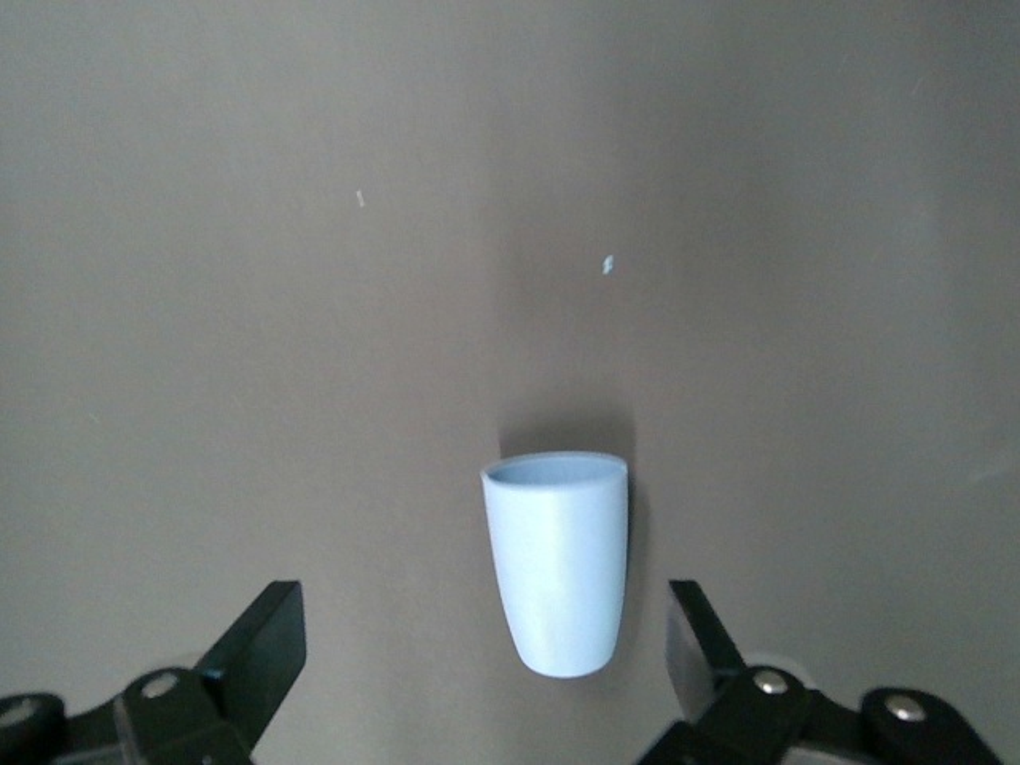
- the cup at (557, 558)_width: 7.4 centimetres
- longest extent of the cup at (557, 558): 12.4 centimetres
